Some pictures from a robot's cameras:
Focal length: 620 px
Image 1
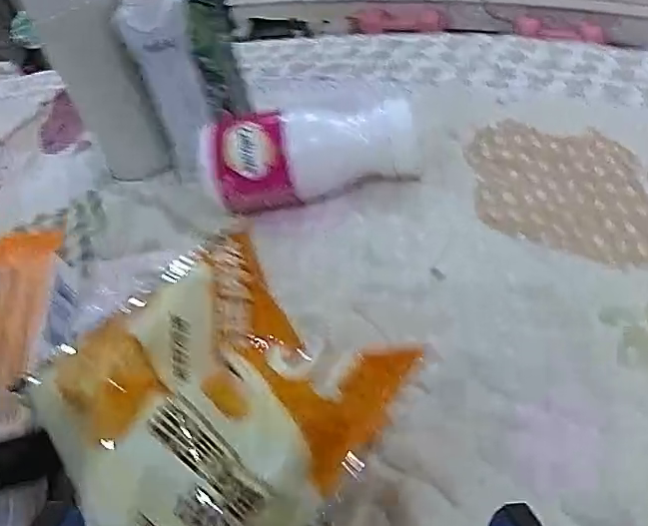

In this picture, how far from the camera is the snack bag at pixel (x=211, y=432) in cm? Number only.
15.5
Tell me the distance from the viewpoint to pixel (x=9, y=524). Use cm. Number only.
17.9
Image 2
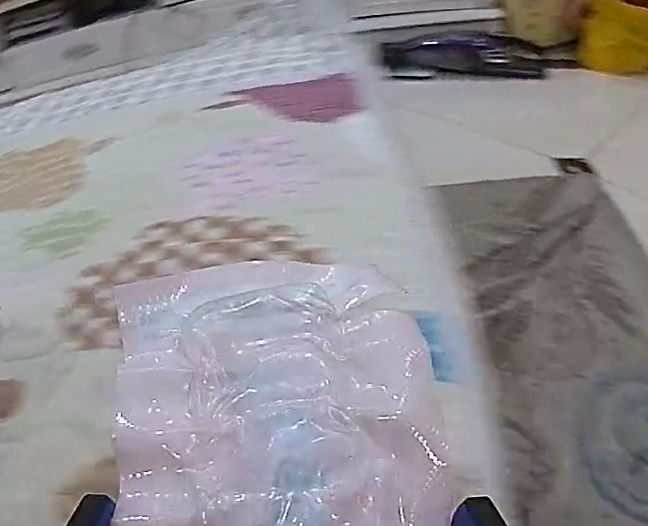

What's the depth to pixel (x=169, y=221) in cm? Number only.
33.4
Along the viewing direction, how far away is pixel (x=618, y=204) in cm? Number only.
111.9
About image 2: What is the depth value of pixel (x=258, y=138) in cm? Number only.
39.6
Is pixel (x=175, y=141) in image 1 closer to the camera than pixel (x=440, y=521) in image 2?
No.
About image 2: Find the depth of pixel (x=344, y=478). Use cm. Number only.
10.7
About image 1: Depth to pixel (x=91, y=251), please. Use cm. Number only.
32.7
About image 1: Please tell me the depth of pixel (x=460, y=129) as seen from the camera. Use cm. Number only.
33.4
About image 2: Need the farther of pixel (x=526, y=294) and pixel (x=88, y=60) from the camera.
pixel (x=88, y=60)
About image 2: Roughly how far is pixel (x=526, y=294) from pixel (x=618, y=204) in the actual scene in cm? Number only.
35.2
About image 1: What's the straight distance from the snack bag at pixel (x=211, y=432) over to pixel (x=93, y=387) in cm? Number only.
3.4
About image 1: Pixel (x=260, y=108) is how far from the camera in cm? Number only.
40.9
